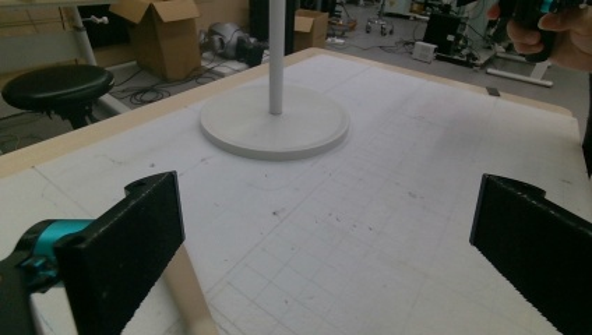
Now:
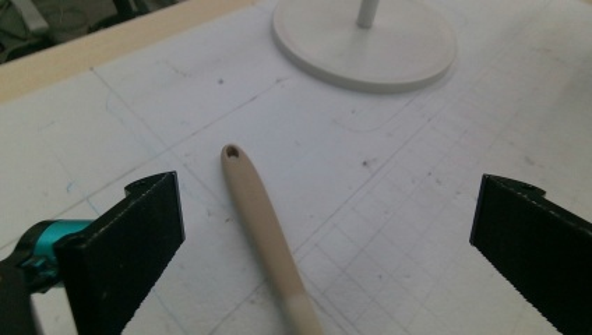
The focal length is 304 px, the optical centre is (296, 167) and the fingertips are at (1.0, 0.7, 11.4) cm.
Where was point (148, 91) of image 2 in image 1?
[85, 179]
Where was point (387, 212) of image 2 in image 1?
[293, 248]
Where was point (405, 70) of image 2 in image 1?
[308, 140]
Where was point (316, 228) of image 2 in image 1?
[229, 269]
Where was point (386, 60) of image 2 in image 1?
[292, 135]
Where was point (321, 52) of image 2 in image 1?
[240, 135]
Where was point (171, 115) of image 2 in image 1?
[103, 195]
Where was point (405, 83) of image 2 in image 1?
[309, 148]
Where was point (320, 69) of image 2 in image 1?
[238, 147]
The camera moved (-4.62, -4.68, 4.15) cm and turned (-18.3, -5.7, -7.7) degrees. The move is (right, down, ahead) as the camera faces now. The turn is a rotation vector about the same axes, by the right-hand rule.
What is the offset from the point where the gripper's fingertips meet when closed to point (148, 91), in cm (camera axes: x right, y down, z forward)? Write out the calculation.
Same point in image 1: (85, 179)
Lens distortion: small
Without the rotation = (85, 179) rotated by (18.3, 5.7, 7.7) degrees = (124, 55)
Shift in y = 55 - 91 = -36 px
Pixels from centre = 55 - 167 = -112 px
Depth = (focal length * move down - pixels from centre * move ahead) / shift = (304 * (-4.68) - (-112) * 4.15) / (-36) = (-1422.72 - (-464.8)) / (-36) = -957.92 / (-36) = 26.6 cm
Right of the camera = (x - centre x) * depth / focal length = (148 - 296) * 26.6 / 304 = -13.0 cm
Down from the camera = (y - centre y) * depth / focal length = (91 - 167) * 26.6 / 304 = -6.7 cm
From the fingertips = (right, down, depth) - fingertips = (-13.0, -6.7, 26.6) - (1.0, 0.7, 11.4) = (-14.0, -7.4, 15.2) cm
Is that point where the fingertips would close? no
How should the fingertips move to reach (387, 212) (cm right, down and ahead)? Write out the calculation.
Same point in image 1: (293, 248)
Lens distortion: small
Without the rotation = (293, 248) rotated by (18.3, 5.7, 7.7) degrees = (319, 150)
Shift in x = 319 - 387 = -68 px
Pixels from centre = 319 - 296 = 23 px
Depth = (focal length * move right - pixels from centre * move ahead) / shift = (304 * (-4.62) - 23 * 4.15) / (-68) = (-1404.48 - 95.45) / (-68) = -1499.93 / (-68) = 22.1 cm
Right of the camera = (x - centre x) * depth / focal length = (387 - 296) * 22.1 / 304 = 6.6 cm
Down from the camera = (y - centre y) * depth / focal length = (212 - 167) * 22.1 / 304 = 3.3 cm
From the fingertips = (right, down, depth) - fingertips = (6.6, 3.3, 22.1) - (1.0, 0.7, 11.4) = (5.6, 2.6, 10.7) cm
Is that point where the fingertips would close? no
